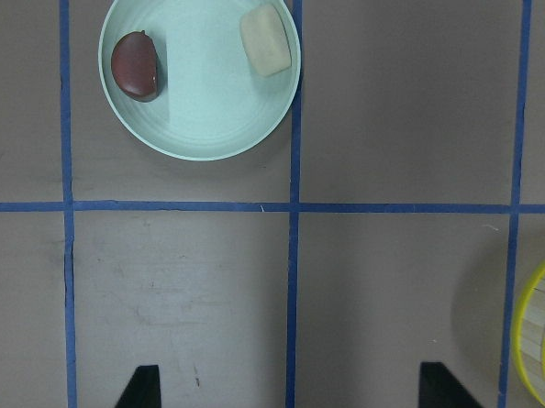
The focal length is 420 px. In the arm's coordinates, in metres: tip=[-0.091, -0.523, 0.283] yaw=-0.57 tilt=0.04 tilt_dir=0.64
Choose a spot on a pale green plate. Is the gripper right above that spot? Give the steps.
Pale green plate: at (213, 109)
Going straight down, the gripper lands at: (261, 256)
Gap right in the image ≈ -0.049 m
Gap up in the image ≈ 0.155 m
Image right, in the arm's axes = (cos(yaw), sin(yaw)) = (cos(-0.57), sin(-0.57)) = (0.842, -0.540)
Image up, in the arm's axes = (-sin(yaw), cos(yaw)) = (0.540, 0.842)
Move = gap right * image right + gap up * image up = -0.049 * (0.842, -0.540) + 0.155 * (0.540, 0.842) = (0.042, 0.157) m
Goal = tip + move = (-0.091, -0.523) + (0.042, 0.157) = (-0.049, -0.366) m
Length of the move = sqrt(0.042^2 + 0.157^2) = 0.163 m
Lined up (within 0.02 m)? 0.163 >= 0.02, so no
